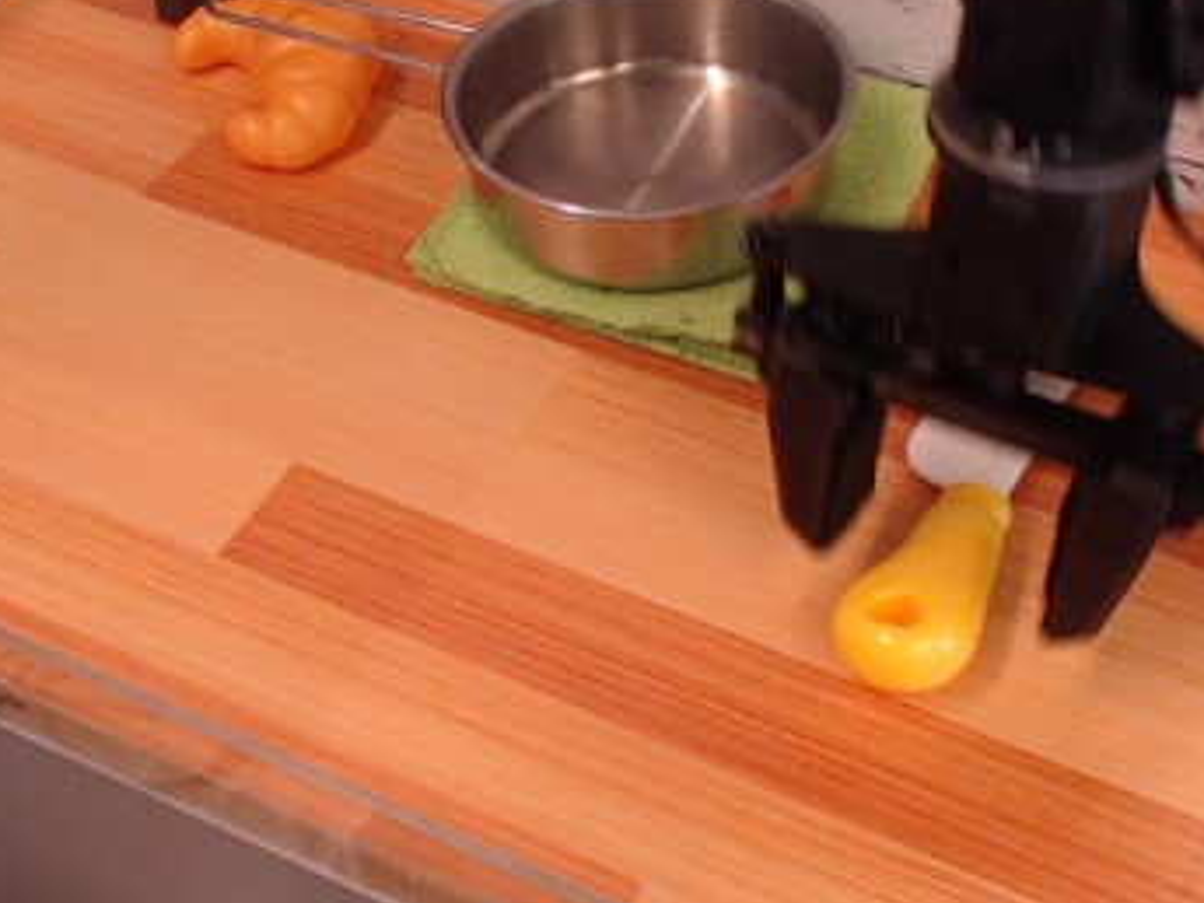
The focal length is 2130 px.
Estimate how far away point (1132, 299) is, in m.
0.389
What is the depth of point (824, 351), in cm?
39.8
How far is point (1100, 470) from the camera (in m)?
0.382
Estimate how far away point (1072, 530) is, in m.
0.390
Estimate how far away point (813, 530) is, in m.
0.428
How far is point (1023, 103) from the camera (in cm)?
34.4
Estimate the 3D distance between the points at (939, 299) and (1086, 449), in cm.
4.1
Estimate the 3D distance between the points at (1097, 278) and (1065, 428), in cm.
3.1
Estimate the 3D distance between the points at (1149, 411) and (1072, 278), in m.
0.037
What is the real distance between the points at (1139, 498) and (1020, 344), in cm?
3.5
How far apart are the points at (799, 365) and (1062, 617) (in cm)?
7.0
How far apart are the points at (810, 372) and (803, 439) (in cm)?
1.7
